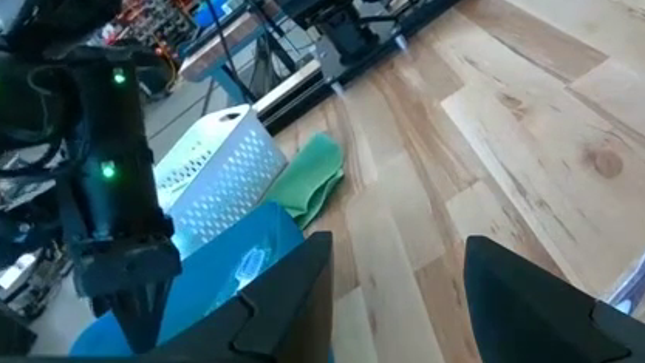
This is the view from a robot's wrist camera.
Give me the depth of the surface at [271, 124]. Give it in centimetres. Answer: around 73.7 centimetres
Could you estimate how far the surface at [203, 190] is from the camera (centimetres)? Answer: around 55.8 centimetres
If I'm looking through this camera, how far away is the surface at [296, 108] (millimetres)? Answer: around 729 millimetres
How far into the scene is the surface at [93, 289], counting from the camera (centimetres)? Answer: around 27.3 centimetres
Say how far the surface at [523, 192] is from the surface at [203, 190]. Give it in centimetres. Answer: around 34.3 centimetres
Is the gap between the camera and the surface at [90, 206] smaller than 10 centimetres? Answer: no
